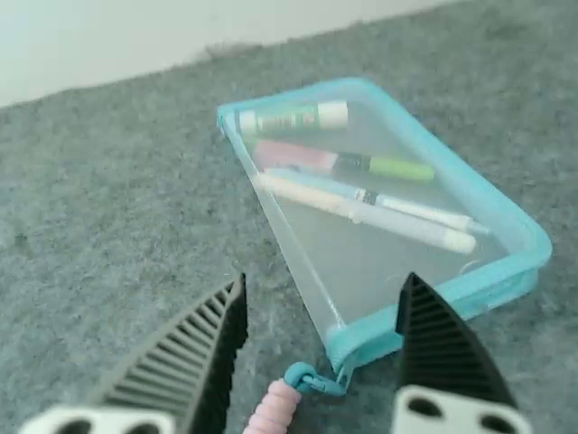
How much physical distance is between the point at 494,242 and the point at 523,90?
0.175m

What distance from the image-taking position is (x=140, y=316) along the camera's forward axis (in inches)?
9.47

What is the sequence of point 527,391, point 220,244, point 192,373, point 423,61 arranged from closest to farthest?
1. point 192,373
2. point 527,391
3. point 220,244
4. point 423,61

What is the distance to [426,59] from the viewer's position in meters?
0.407

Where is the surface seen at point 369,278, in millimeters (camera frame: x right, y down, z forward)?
(50, 35, 249)

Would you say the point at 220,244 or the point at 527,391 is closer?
the point at 527,391

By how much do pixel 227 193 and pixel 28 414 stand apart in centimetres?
17.7

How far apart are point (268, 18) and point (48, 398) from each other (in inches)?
16.32

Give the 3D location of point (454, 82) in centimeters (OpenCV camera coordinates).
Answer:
(15.2, -12.5, 37.3)

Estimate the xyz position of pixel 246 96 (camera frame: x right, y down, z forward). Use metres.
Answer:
(-0.041, -0.122, 0.403)

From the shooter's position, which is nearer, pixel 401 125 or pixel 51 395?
pixel 51 395

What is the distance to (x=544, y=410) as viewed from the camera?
18.9 centimetres

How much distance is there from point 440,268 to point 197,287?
0.148m

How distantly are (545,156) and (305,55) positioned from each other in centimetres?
25.7

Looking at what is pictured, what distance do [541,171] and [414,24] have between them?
247mm

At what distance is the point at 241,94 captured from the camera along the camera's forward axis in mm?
405

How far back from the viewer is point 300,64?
430 millimetres

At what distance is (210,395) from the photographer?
0.087 meters

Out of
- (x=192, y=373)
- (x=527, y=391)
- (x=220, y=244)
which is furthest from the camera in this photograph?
(x=220, y=244)

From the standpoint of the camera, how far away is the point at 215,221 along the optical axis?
11.21 inches

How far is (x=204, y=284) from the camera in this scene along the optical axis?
253 millimetres

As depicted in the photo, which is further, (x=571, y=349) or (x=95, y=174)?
(x=95, y=174)

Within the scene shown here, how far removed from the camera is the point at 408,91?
14.74 inches
